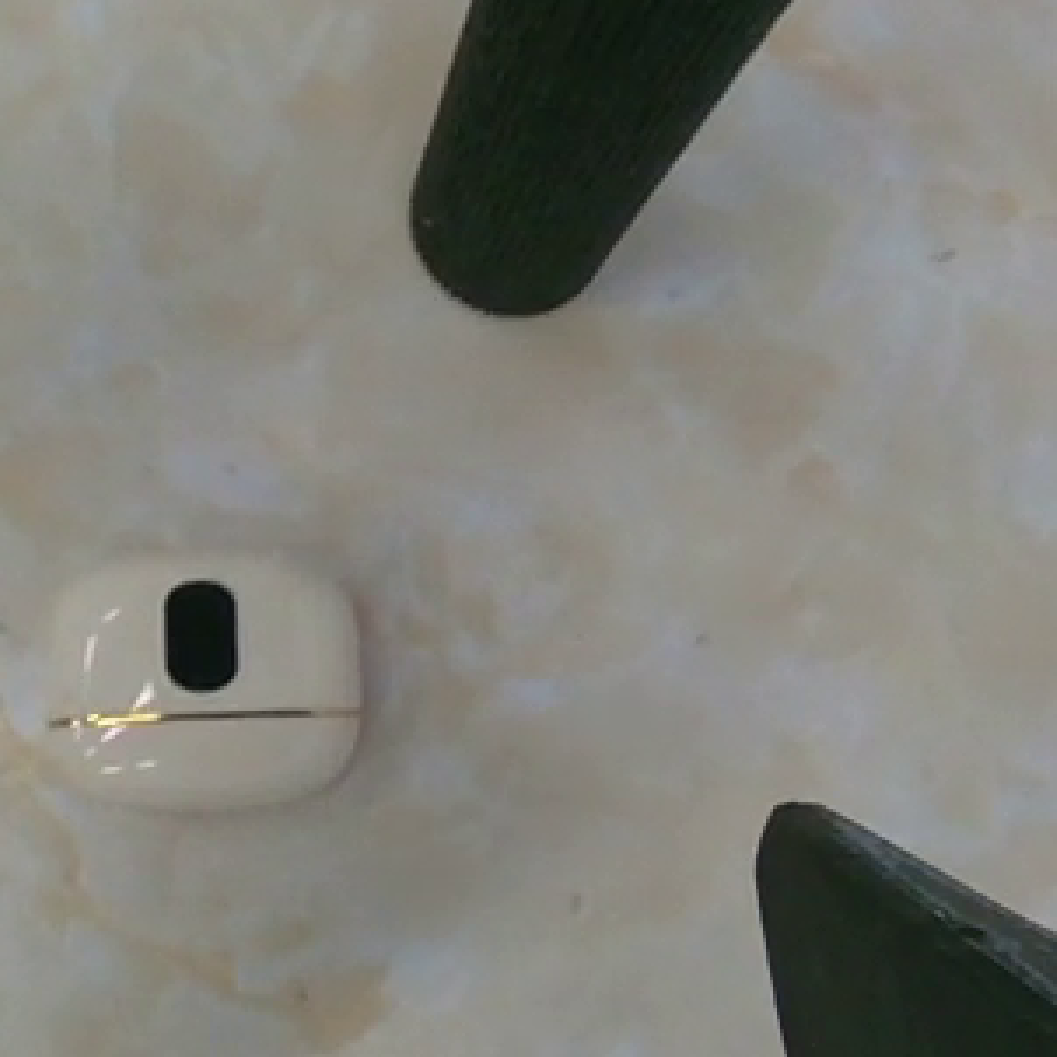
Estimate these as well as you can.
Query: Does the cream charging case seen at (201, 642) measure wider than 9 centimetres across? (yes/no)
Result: No.
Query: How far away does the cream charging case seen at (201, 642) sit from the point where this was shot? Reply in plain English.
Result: The range from the camera to the cream charging case seen at (201, 642) is 253 millimetres.
